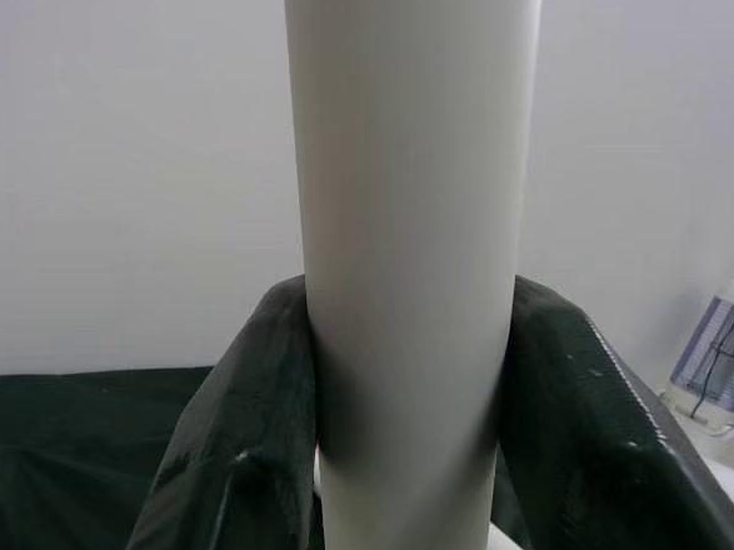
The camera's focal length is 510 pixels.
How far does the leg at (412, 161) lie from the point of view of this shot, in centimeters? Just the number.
6.2
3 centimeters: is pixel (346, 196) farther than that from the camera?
Yes
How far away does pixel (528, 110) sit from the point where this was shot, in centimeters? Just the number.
6.8
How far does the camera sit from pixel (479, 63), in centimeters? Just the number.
6.1
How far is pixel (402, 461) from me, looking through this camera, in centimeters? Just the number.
7.5
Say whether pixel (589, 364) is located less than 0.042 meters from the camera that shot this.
No
